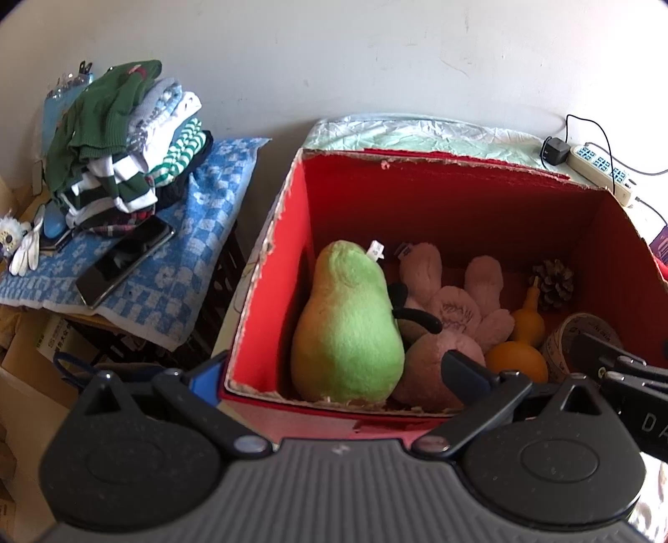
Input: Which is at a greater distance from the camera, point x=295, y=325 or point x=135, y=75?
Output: It's point x=135, y=75.
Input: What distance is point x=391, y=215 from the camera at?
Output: 259 millimetres from the camera.
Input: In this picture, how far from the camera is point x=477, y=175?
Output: The camera is 218 millimetres from point x=477, y=175.
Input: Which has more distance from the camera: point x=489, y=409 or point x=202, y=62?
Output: Point x=202, y=62 is the farther one.
